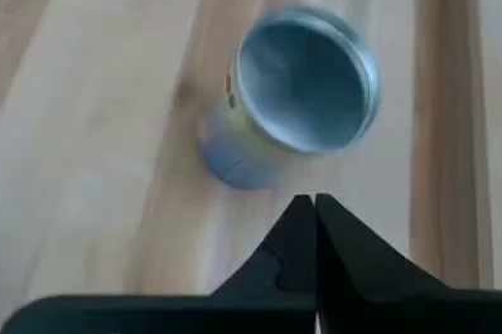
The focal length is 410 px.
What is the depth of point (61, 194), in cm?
21.5
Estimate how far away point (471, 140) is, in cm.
31.7
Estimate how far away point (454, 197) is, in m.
0.294
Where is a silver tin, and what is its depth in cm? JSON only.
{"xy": [295, 109], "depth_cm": 16.9}
